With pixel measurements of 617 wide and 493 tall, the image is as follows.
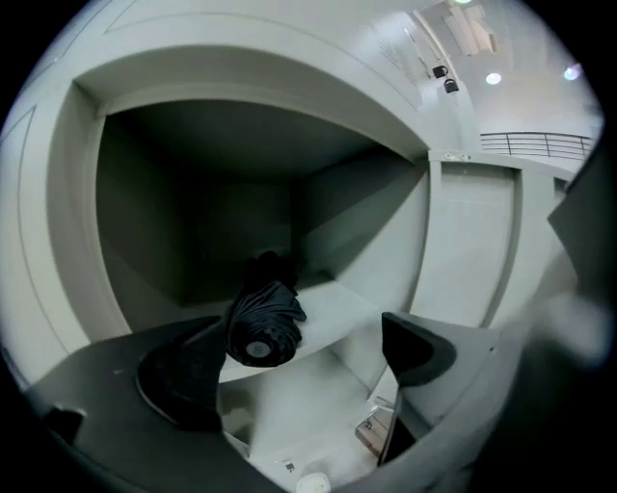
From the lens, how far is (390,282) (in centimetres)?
17.8

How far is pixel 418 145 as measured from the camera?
0.10 metres

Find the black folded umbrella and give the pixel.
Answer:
[262,326]

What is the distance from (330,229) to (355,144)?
171 mm

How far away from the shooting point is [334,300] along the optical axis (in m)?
0.23

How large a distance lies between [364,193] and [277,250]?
345 mm

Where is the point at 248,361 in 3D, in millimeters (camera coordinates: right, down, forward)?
(-48, 93, 93)

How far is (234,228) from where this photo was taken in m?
0.40

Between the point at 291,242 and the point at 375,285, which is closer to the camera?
the point at 375,285

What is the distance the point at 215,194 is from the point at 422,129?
1.473ft

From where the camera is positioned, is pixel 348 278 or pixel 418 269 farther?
pixel 348 278

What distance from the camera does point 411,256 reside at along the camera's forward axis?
0.489 feet

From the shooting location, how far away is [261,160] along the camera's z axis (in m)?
0.20

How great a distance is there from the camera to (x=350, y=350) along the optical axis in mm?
253

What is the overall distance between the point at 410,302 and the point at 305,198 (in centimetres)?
32.1

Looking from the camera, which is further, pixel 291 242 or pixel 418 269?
pixel 291 242

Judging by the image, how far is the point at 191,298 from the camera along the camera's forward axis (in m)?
0.22

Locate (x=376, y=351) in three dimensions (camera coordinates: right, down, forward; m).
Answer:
(0.111, 0.175, 0.193)

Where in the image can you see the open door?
[472, 242]
